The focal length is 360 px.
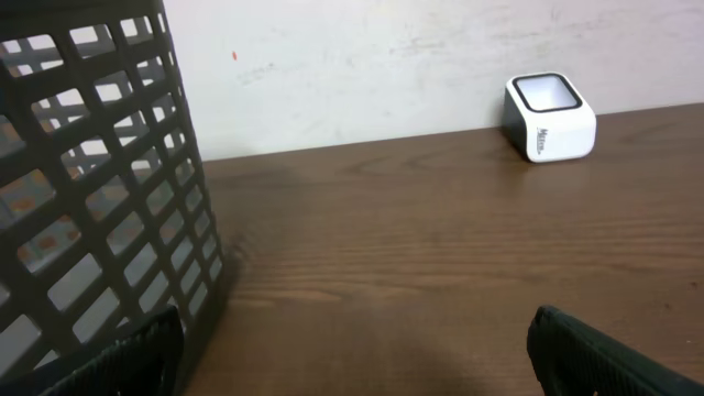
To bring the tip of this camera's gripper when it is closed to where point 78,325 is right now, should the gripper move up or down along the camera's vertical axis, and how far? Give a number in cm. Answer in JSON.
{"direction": "down", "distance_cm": 2.9}

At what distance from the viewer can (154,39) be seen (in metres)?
0.224

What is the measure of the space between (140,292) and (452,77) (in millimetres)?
510

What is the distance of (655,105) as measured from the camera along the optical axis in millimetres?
574

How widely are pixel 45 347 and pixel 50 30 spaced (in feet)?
0.442

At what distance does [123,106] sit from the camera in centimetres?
19.5

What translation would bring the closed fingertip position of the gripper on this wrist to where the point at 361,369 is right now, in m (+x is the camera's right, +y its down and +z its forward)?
(0.006, 0.091, 0.164)

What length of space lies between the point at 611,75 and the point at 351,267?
1.711 feet

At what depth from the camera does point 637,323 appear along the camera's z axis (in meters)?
0.260

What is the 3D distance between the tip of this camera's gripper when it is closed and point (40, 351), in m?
0.143

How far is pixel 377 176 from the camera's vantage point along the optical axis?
50.1 cm

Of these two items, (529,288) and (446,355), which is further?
(529,288)

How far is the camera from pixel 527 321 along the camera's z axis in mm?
274

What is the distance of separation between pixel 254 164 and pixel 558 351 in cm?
56.0

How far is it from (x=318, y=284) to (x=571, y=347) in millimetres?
279

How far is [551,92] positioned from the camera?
483 millimetres

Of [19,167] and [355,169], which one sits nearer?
[19,167]

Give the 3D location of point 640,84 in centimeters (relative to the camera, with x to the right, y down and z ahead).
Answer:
(45.3, -18.1, 55.8)

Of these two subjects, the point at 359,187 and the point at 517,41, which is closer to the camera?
the point at 359,187

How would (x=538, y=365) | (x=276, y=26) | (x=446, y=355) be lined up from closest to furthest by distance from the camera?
(x=538, y=365) → (x=446, y=355) → (x=276, y=26)

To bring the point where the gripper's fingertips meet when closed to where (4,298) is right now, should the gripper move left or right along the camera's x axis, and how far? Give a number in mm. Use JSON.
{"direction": "left", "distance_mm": 131}

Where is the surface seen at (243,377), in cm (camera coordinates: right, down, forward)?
(-8.3, 13.4, 26.6)

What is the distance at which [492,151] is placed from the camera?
0.520 metres

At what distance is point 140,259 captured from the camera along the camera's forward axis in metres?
0.219

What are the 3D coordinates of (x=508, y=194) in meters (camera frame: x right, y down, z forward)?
(0.183, -0.005, 0.422)

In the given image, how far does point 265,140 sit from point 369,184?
0.229 m

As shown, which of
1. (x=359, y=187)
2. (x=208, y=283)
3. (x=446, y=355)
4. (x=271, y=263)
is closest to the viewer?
(x=446, y=355)
